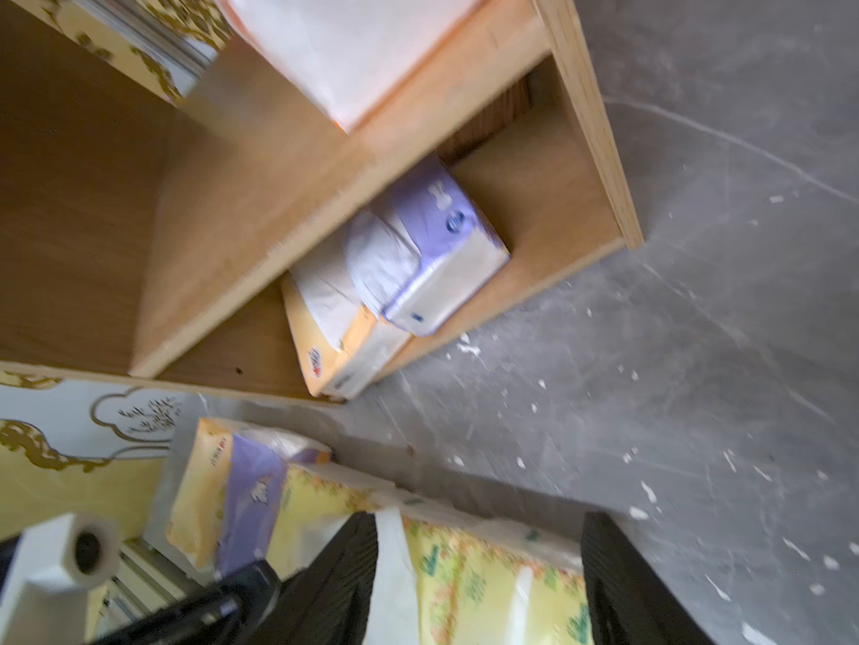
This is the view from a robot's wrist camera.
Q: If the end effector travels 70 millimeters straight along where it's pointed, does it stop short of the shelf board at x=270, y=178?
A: yes
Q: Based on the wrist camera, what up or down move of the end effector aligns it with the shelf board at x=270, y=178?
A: up by 65 millimeters
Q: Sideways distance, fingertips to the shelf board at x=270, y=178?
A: left by 119 millimeters
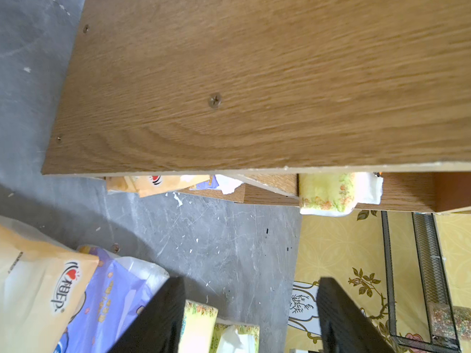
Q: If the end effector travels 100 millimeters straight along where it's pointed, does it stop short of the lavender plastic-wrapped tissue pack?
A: no
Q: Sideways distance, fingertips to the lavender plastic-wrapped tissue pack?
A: left by 101 millimeters
